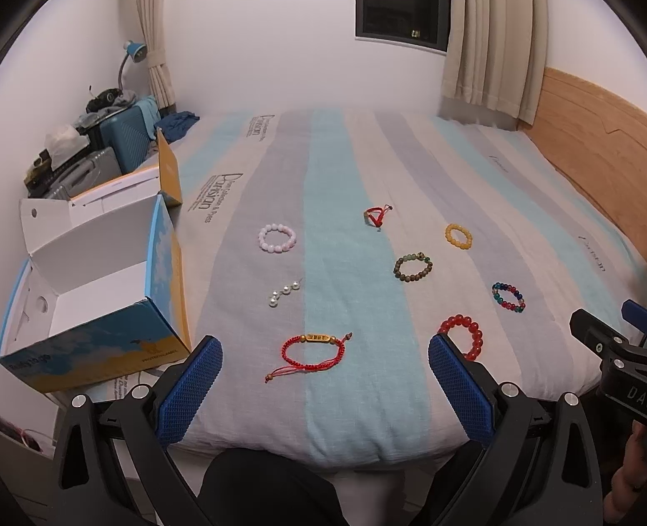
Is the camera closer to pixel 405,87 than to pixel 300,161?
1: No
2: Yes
1

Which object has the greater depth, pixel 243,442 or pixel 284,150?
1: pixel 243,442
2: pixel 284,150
2

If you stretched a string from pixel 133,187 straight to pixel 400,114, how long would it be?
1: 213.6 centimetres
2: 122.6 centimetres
2

